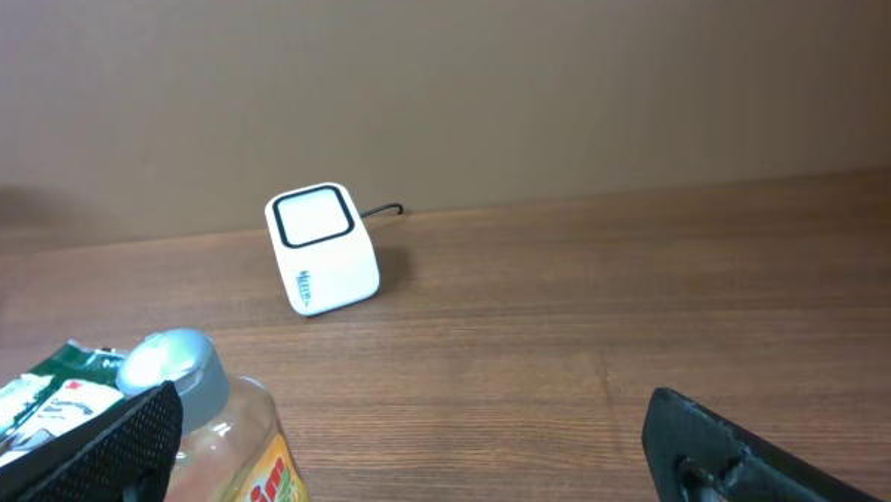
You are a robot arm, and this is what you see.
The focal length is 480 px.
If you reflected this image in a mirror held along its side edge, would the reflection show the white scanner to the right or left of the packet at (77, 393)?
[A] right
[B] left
B
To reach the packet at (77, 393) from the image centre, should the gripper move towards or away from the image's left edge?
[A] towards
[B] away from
A
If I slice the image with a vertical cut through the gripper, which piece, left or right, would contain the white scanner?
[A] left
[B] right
A
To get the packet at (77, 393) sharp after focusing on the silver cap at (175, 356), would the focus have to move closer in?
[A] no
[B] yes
A
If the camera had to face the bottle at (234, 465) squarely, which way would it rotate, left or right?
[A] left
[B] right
A
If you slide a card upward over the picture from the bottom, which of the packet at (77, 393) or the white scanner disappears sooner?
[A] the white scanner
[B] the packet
B
